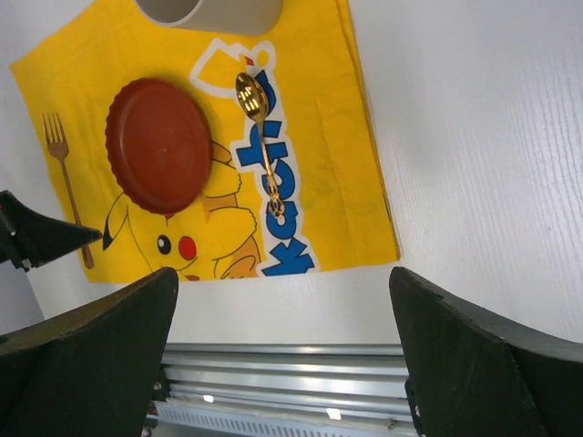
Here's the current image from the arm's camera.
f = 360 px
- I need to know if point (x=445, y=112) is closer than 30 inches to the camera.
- yep
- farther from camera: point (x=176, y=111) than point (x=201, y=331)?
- nope
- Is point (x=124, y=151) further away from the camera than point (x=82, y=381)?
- yep
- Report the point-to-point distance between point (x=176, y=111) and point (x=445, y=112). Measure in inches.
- 12.3 inches
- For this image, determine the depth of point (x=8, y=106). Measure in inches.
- 24.0 inches
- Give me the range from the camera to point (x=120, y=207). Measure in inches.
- 21.5 inches
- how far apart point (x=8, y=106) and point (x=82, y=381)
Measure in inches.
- 28.7 inches
